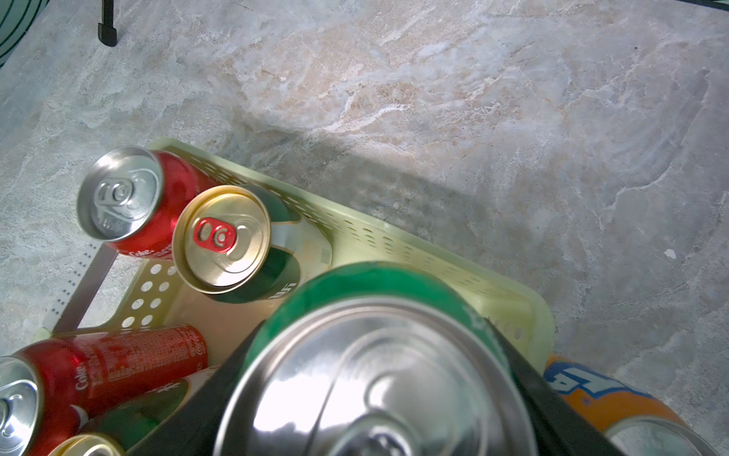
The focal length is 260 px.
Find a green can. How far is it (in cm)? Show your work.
Position in the image: (249, 249)
Opposite edges: (250, 185), (252, 300)
Span in the image = sqrt((252 - 250)**2 + (300 - 185)**2) = 115 px
True span ~ 6.0 cm
Depth = focal length * true span / span in the image = 260 * 6.0 / 115 = 13.6 cm
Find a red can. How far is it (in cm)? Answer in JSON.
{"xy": [140, 186], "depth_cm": 14.9}
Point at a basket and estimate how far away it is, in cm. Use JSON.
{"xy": [160, 301], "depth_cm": 23.4}
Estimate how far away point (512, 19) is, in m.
0.294
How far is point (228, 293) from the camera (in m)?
0.133
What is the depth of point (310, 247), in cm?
17.8
